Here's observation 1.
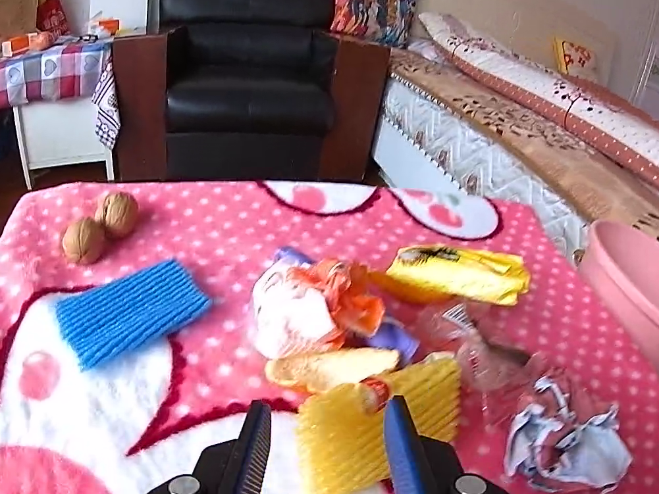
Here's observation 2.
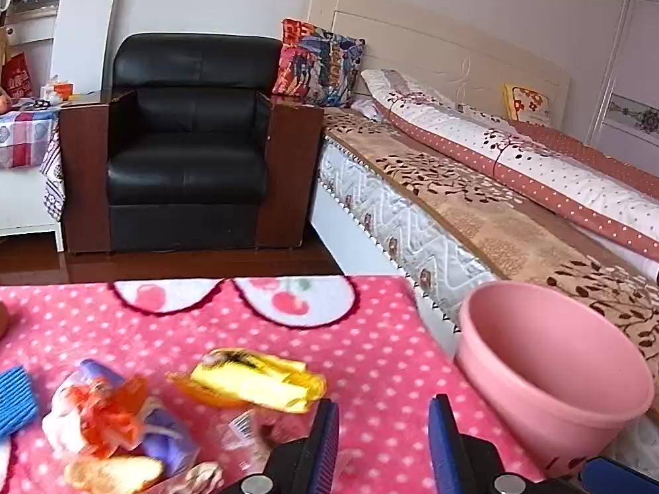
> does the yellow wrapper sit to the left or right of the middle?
left
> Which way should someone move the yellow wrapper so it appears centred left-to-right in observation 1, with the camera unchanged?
left
